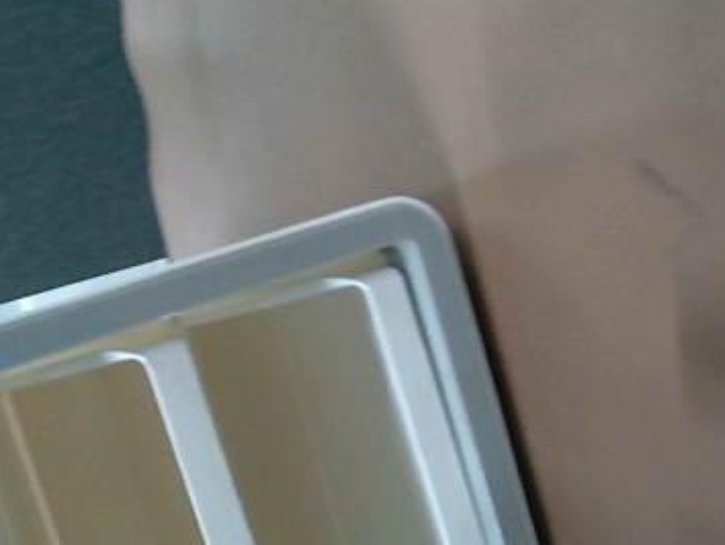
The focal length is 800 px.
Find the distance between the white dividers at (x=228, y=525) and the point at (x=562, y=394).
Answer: 9.6 centimeters
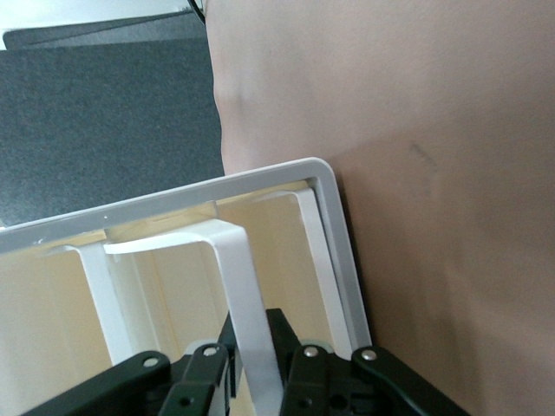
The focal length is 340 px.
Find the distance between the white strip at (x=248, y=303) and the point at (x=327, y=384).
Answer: 4.3 centimeters
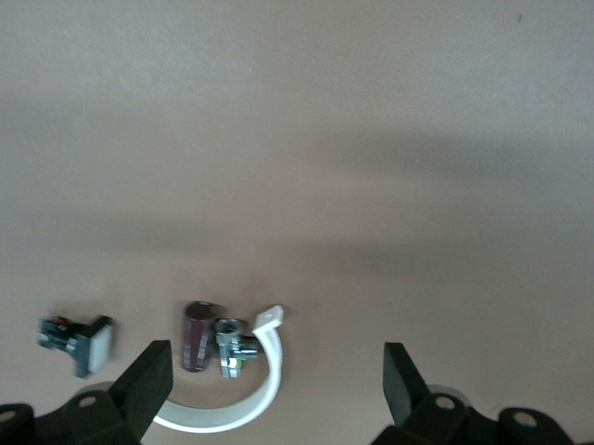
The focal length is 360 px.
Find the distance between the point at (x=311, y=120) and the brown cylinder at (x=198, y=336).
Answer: 21.4 centimeters
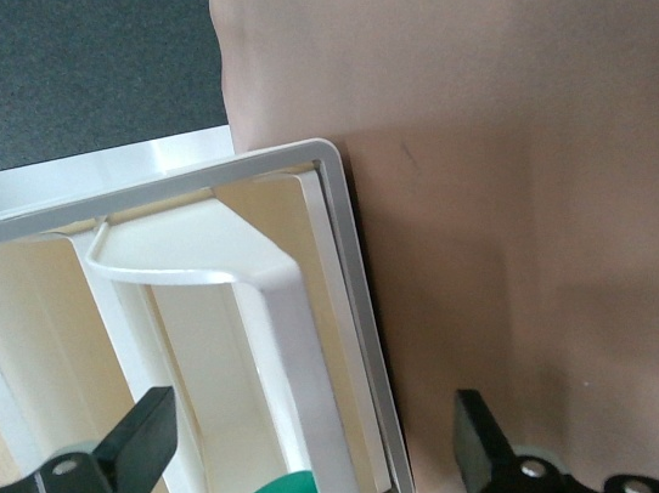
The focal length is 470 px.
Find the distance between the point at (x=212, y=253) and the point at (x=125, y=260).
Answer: 4.4 centimeters
